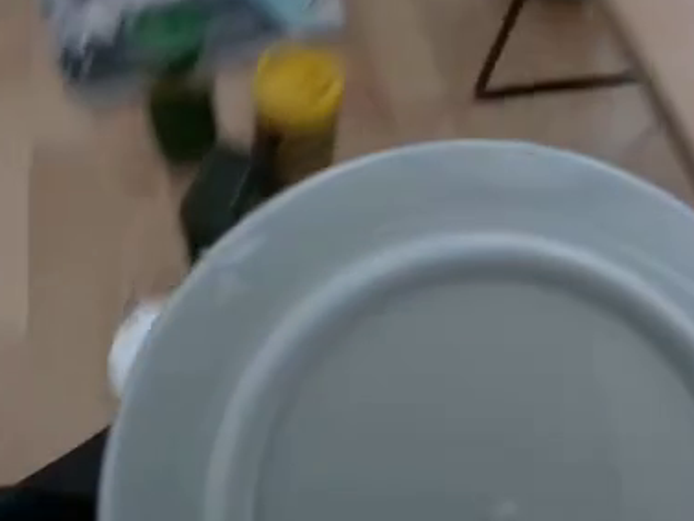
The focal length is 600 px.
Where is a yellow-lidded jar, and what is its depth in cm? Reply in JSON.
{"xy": [300, 70], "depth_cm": 31.3}
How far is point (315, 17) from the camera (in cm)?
45.8
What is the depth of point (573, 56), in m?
0.477
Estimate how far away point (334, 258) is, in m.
0.069
